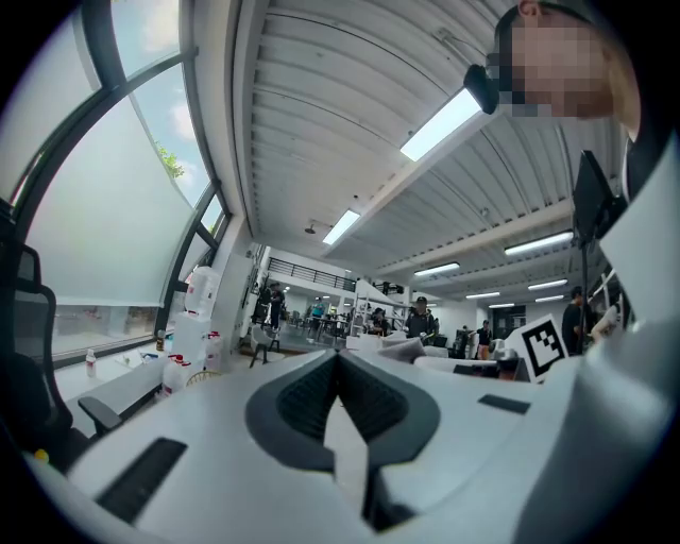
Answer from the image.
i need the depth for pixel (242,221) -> 2.69 m
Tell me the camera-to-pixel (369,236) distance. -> 3.24 m
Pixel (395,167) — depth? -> 1.61 m
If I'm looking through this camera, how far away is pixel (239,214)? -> 2.58 m
